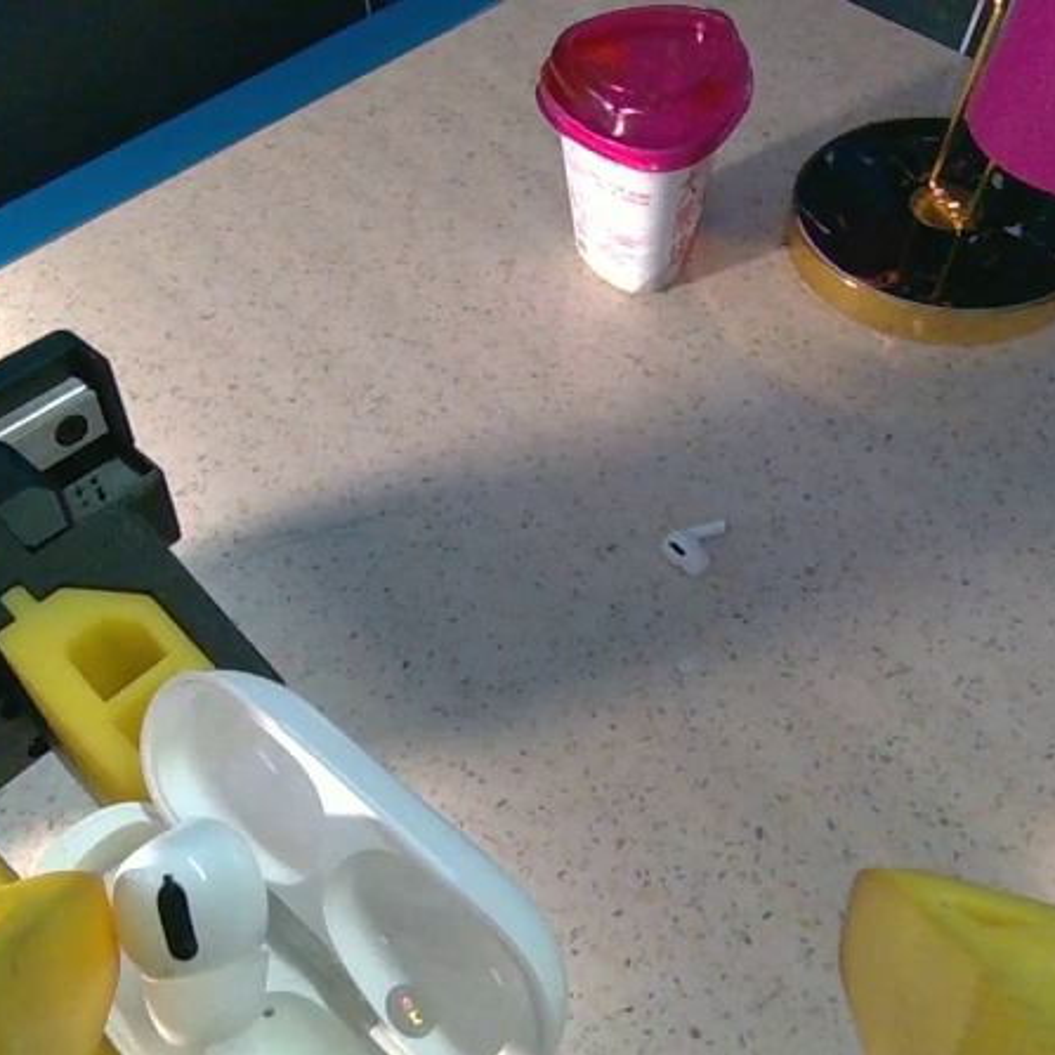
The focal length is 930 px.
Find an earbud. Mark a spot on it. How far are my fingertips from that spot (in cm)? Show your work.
Where the fingertips would meet: pixel (477, 919), depth ≈ 9.3 cm
Earbud: pixel (189, 890), depth ≈ 9.6 cm
Ahead = object depth − fingertip depth = 9.6 − 9.3 = 0.3 cm
Right of the fingertips ≈ -3.0 cm
Down from the fingertips ≈ -0.2 cm
Straight-line distance = √(ahead² + right² + down²) = √(0.3² + (-3.0)² + (-0.2)²) = 3.0 cm
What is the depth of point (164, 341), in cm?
51.5
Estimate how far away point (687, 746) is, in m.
0.364
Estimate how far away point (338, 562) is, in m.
0.426
